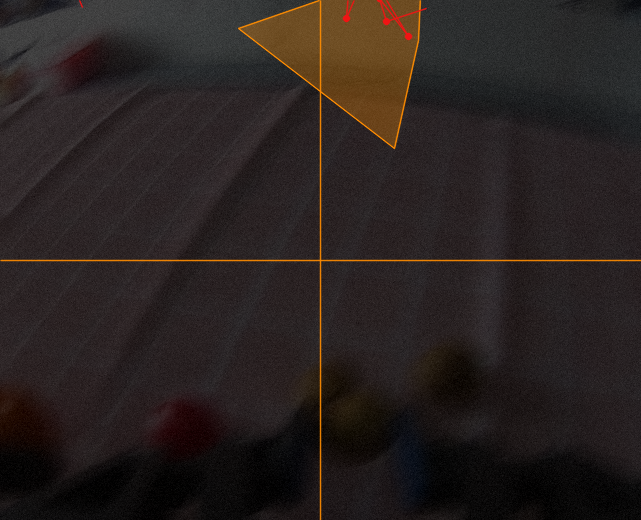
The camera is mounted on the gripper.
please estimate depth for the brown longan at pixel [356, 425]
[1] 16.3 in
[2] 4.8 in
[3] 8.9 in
2
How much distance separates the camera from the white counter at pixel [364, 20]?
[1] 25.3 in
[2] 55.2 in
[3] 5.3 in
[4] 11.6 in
2
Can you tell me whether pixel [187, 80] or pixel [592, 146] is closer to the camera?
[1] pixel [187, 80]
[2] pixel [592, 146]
2
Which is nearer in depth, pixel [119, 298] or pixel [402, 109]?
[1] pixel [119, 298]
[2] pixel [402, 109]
1
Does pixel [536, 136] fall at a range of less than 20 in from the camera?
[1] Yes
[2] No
1
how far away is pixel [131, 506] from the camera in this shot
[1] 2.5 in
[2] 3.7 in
1
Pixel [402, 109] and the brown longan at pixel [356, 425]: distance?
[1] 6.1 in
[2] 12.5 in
2
